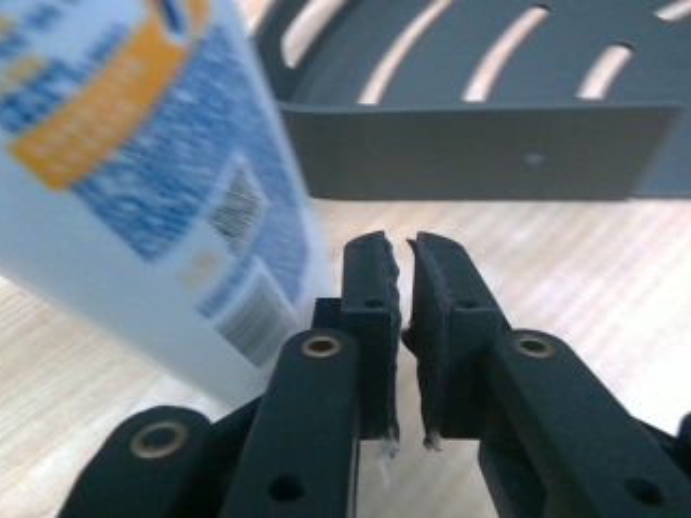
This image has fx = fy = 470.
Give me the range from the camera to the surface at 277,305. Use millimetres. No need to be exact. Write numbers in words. One hundred six millimetres.
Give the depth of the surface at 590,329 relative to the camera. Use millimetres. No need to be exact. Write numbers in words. One hundred thirty millimetres.
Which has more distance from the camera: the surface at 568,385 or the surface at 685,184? The surface at 685,184.
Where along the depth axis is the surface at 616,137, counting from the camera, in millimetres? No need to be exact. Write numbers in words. One hundred twenty-five millimetres.
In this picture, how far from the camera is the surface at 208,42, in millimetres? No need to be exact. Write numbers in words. Sixty-seven millimetres.
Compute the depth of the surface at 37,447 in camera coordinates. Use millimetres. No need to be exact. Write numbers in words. One hundred forty-one millimetres.
